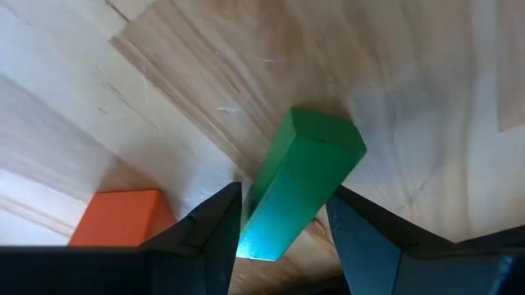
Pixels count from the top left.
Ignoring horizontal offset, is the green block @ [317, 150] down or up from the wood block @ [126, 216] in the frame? up
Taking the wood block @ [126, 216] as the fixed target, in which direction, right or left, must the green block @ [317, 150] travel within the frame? left
